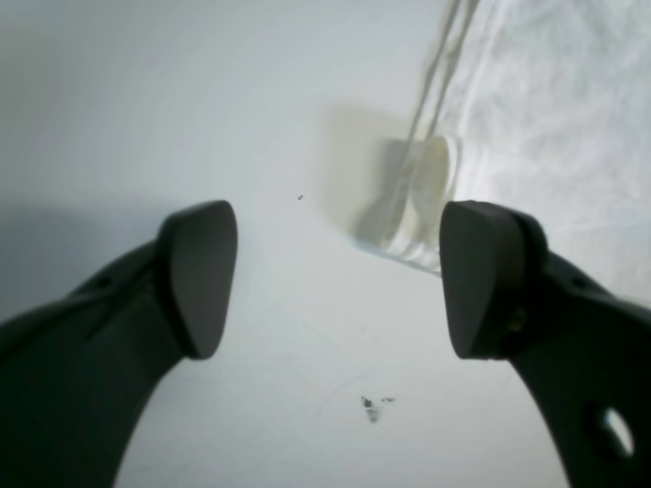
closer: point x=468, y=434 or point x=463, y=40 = point x=468, y=434
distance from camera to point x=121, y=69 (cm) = 23.1
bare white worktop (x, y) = x=111, y=102
